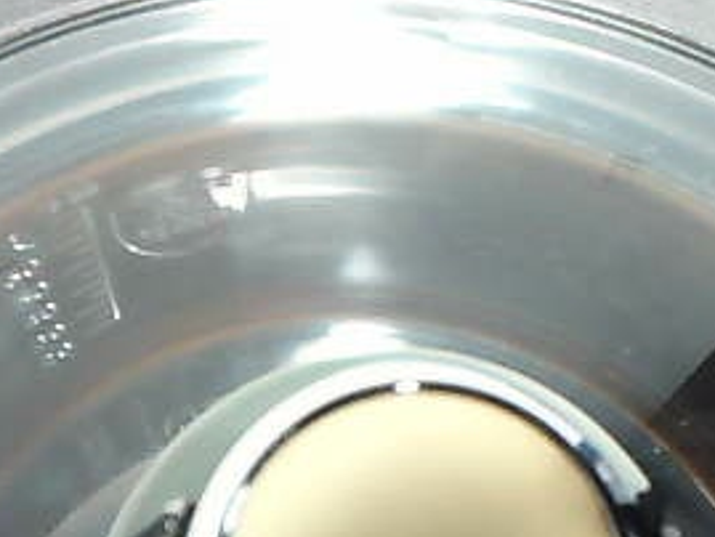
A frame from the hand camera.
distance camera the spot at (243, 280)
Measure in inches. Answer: About 8.0 inches.
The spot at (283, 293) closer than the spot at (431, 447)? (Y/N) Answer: N.
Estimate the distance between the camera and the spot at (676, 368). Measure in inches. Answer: About 8.0 inches.
